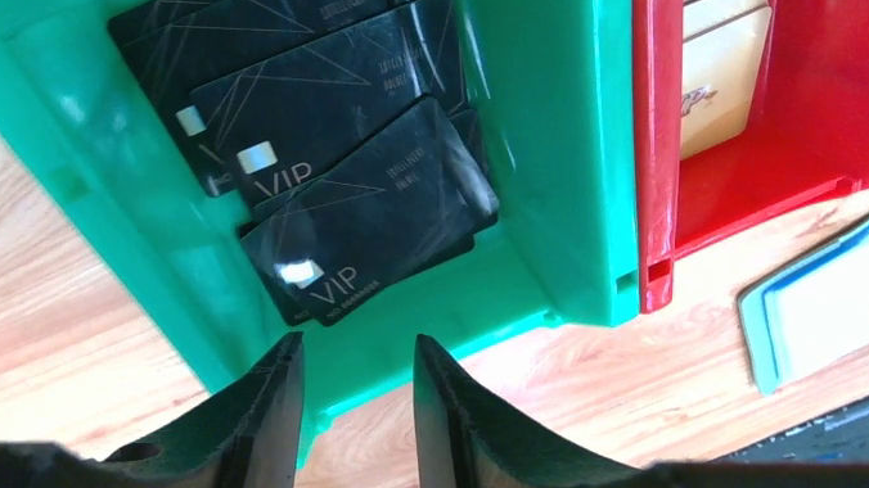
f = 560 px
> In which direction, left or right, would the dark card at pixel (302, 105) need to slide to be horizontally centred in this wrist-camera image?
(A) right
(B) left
A
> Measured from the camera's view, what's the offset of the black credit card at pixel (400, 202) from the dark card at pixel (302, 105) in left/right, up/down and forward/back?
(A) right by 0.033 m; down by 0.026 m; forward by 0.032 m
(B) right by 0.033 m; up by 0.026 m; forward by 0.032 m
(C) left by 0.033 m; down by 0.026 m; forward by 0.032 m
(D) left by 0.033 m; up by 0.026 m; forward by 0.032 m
A
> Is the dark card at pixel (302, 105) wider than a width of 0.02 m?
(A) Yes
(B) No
A
